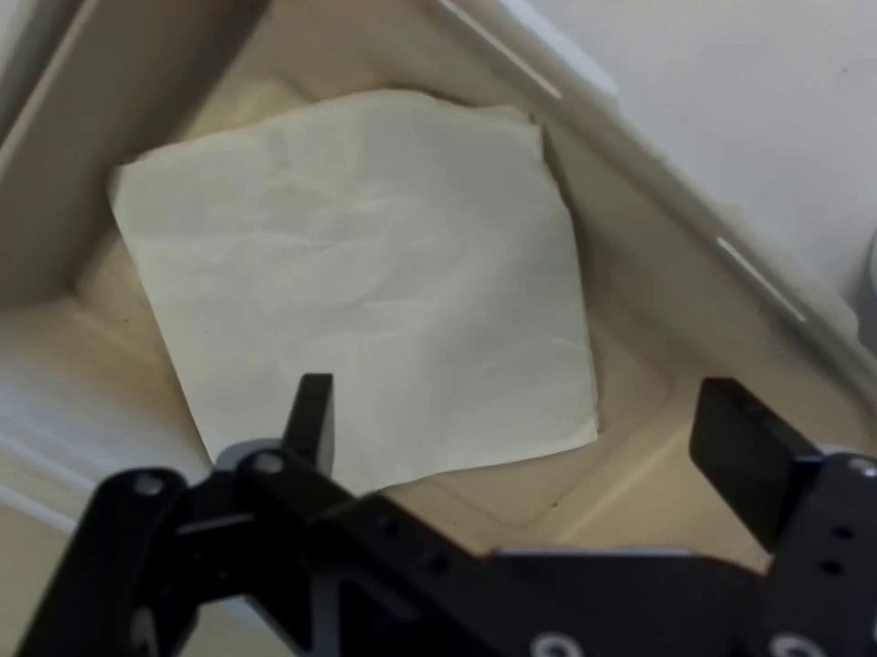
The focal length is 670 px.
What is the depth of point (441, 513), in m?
0.23
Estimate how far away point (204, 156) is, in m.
0.18
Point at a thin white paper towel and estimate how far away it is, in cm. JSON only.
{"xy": [349, 236], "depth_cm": 18.9}
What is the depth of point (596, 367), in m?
0.22
